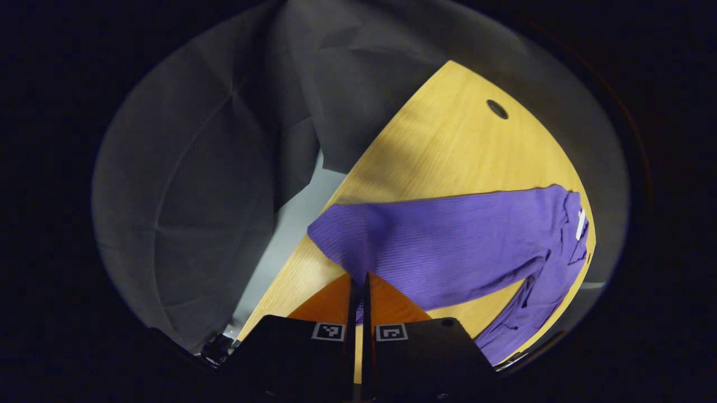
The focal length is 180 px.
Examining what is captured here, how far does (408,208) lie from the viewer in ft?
0.573

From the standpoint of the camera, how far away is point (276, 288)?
16.3 centimetres

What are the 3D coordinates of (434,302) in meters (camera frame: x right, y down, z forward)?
(0.083, 0.116, 0.152)

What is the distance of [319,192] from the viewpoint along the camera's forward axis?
0.898 m

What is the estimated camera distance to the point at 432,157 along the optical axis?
0.201 meters

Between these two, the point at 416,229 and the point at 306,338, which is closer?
the point at 306,338

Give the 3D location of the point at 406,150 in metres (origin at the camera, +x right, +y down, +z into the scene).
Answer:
(0.060, -0.077, 0.200)

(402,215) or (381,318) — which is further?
(402,215)

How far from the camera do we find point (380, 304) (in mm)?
90

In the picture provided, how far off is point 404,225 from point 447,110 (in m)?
0.217

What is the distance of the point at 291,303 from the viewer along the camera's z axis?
6.34 inches

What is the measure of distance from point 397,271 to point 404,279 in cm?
1.2

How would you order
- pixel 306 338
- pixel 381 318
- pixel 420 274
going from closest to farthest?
pixel 306 338, pixel 381 318, pixel 420 274

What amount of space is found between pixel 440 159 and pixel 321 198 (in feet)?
2.470

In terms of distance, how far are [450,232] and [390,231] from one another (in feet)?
0.228

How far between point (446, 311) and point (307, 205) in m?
0.821

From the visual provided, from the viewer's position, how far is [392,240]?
16.6 cm

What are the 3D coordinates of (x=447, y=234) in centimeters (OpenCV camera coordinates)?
(9.8, 3.4, 17.3)

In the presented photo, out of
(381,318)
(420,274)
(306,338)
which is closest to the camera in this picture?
(306,338)

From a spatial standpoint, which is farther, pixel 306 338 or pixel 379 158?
pixel 379 158

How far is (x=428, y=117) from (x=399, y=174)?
11.5 cm

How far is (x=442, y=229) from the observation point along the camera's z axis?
0.174 m

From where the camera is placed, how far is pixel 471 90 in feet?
0.735
